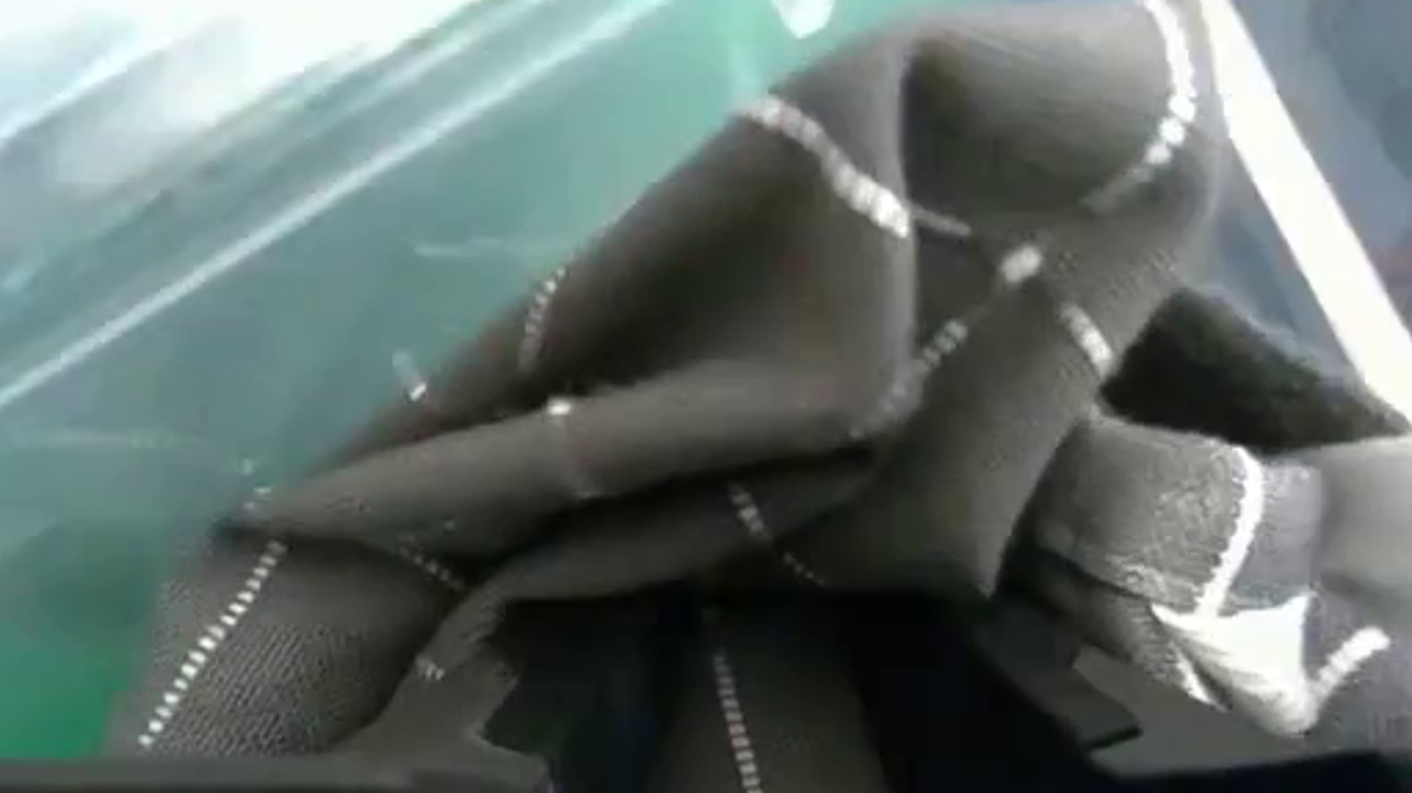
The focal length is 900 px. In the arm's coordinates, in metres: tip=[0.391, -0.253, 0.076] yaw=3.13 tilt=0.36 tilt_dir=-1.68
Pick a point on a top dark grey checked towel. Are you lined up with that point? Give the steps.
Top dark grey checked towel: at (739, 553)
Spot straight below the gripper: (755, 571)
Gap right in the picture ~ -0.005 m
Gap up in the picture ~ 0.006 m
Picture right, in the arm's axes = (cos(yaw), sin(yaw)) = (cos(3.13), sin(3.13)) = (-1.000, 0.012)
Picture up, in the arm's axes = (-sin(yaw), cos(yaw)) = (-0.012, -1.000)
Move = gap right * picture right + gap up * picture up = -0.005 * (-1.000, 0.012) + 0.006 * (-0.012, -1.000) = (0.005, -0.006) m
Goal = tip + move = (0.391, -0.253) + (0.005, -0.006) = (0.396, -0.259) m
Distance to move = sqrt(0.005**2 + (-0.006)**2) = 0.008 m
Lined up (within 0.02 m)? 0.008 < 0.02, so yes
